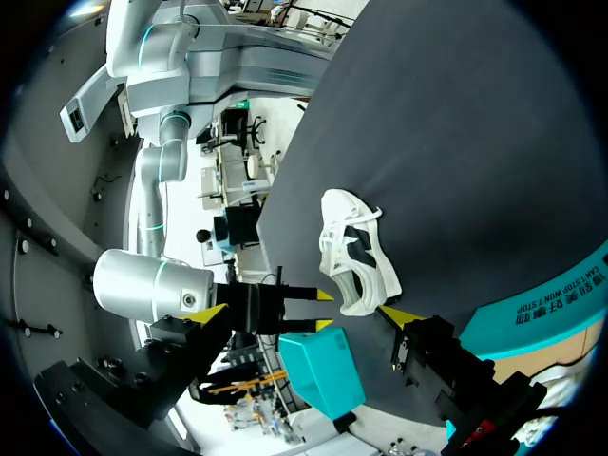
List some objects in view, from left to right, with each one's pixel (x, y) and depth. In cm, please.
- black office chair: [234, 122], 363.6 cm
- teal box: [320, 367], 48.3 cm
- white sneaker: [352, 256], 36.8 cm

